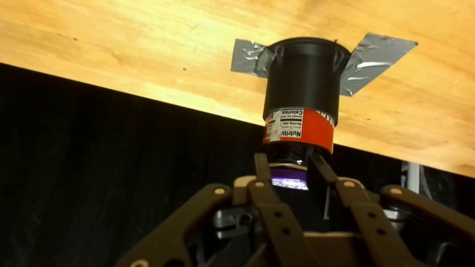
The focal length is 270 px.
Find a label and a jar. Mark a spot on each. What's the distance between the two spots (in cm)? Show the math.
Label: at (319, 127), depth ≈ 26.0 cm
Jar: at (297, 148), depth ≈ 25.3 cm
Offset across the image ≈ 3.0 cm
Depth offset = 26.0 - 25.3 = 0.7 cm
Total distance = √(offset across the image² + depth offset²) = √(3.0² + 0.7²) = 3.1 cm
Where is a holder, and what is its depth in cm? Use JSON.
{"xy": [304, 85], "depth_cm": 26.6}
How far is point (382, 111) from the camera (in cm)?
39.6
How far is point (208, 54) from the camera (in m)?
0.320
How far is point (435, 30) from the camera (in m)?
0.232
